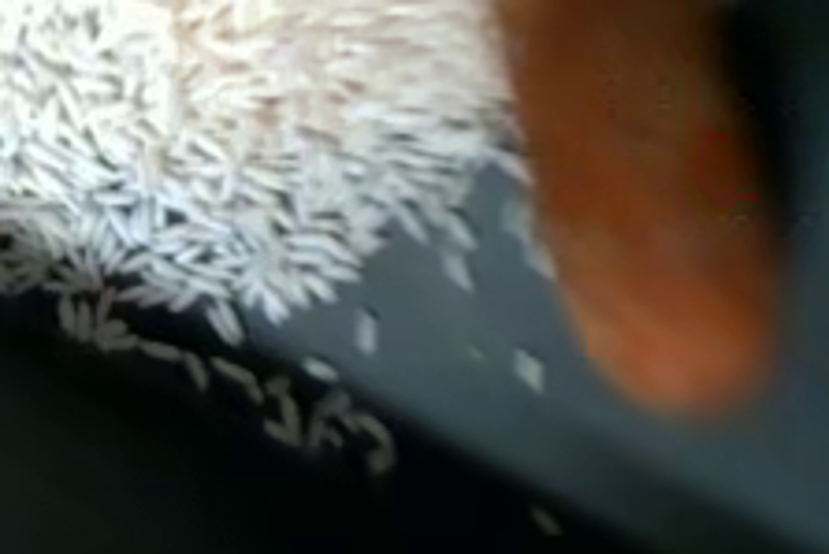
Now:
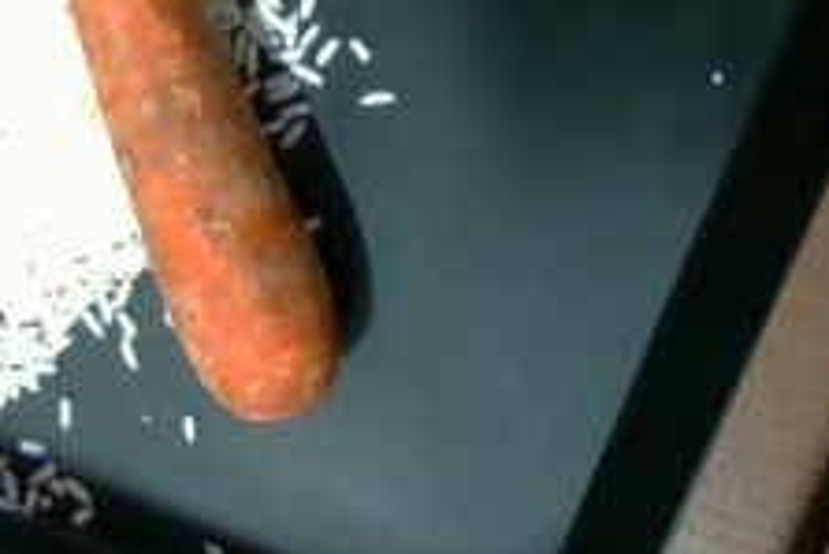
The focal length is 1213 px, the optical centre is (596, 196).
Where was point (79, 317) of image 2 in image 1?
[395, 214]
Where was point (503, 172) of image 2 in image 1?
out of view
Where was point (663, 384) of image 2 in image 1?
out of view
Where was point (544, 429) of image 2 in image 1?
out of view
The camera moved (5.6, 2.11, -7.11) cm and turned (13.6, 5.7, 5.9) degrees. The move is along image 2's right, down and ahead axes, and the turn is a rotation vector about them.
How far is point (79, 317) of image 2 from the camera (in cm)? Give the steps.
Match in image 1: (395, 214)
Lens distortion: small
With the camera's turn undone = (395, 214) rotated by (-13.6, -5.7, -5.9) degrees = (277, 541)
Parallax in y = 541 - 317 = 224 px
Pixels from centre = 541 - 196 = 345 px
Depth = (focal length * move down - pixels from centre * move ahead) / parallax = (1213 * 2.11 - 345 * (-7.11)) / 224 = (2559.43 - (-2452.95)) / 224 = 5012.38 / 224 = 22.4 cm
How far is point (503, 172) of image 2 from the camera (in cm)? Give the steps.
Match in image 1: out of view, so can't triangulate
Estimated depth ≈ 22.6 cm
